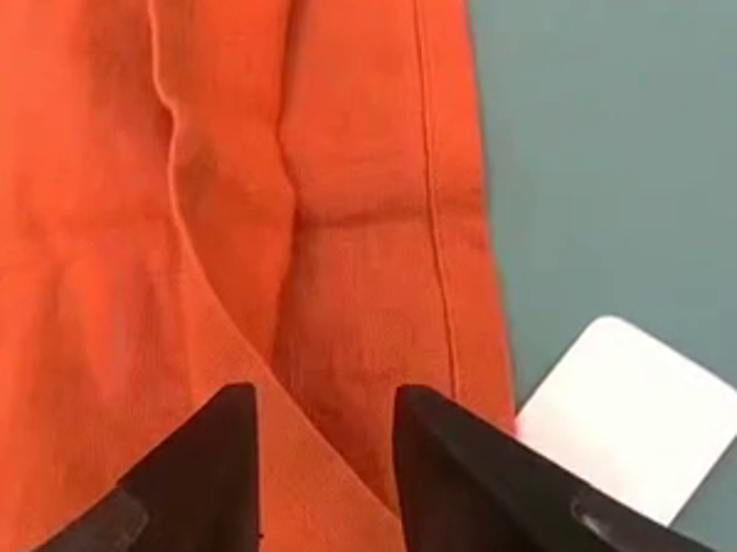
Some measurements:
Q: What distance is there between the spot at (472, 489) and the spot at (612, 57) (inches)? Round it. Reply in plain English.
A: My estimate is 7 in.
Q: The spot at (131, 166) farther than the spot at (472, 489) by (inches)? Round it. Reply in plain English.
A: My estimate is 5 in.
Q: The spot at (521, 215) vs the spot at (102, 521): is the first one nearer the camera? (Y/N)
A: N
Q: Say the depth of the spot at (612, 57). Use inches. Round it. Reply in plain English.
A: I'd estimate 9 in.
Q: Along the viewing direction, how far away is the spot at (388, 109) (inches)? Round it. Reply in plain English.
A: About 8 in.
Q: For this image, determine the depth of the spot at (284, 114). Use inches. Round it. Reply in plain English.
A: The depth is 8 in.
